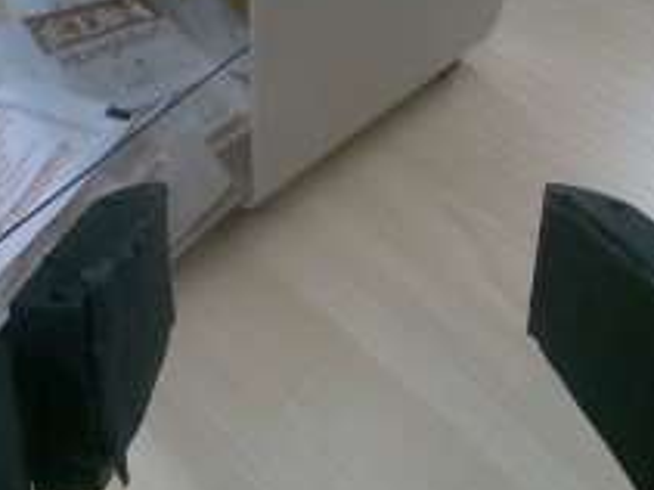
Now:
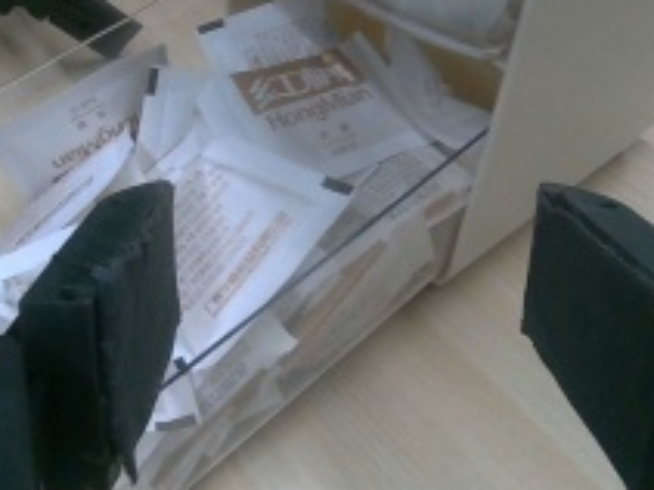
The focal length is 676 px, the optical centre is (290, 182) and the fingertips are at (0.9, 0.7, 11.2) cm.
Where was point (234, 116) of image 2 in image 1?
[26, 58]
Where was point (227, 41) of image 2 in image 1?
out of view
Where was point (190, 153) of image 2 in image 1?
out of view
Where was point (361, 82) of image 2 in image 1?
[158, 19]
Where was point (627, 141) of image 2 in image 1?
[443, 63]
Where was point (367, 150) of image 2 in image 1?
[162, 82]
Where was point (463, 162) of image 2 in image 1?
[247, 81]
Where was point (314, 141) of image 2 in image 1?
[108, 76]
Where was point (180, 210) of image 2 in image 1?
out of view
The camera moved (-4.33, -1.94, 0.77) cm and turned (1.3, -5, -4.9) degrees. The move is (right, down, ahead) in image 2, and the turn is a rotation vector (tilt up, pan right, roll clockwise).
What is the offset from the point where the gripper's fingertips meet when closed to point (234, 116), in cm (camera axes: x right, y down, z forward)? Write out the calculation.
Same point in image 1: (26, 58)
Lens distortion: small
Corrected for the turn = (26, 58) rotated by (-1.3, 5, 4.9) degrees = (103, 58)
Shift in x = 103 - 234 = -131 px
Pixels from centre = 103 - 290 = -187 px
Depth = (focal length * move right - pixels from centre * move ahead) / shift = (676 * (-4.33) - (-187) * 0.77) / (-131) = (-2927.08 - (-143.99)) / (-131) = -2783.09 / (-131) = 21.2 cm
Right of the camera = (x - centre x) * depth / focal length = (234 - 290) * 21.2 / 676 = -1.8 cm
Down from the camera = (y - centre y) * depth / focal length = (116 - 182) * 21.2 / 676 = -2.1 cm
From the fingertips = (right, down, depth) - fingertips = (-1.8, -2.1, 21.2) - (0.9, 0.7, 11.2) = (-2.7, -2.8, 10.0) cm
Between the fingers? no
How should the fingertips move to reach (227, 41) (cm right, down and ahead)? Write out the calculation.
Same point in image 1: out of view, so can't triangulate
Estimated depth ~ 23.9 cm
Right of the camera = (x - centre x) * depth / focal length = (227 - 290) * 23.9 / 676 = -2.2 cm
Down from the camera = (y - centre y) * depth / focal length = (41 - 182) * 23.9 / 676 = -5.0 cm
From the fingertips = (right, down, depth) - fingertips = (-2.2, -5.0, 23.9) - (0.9, 0.7, 11.2) = (-3.1, -5.7, 12.7) cm
Between the fingers? no
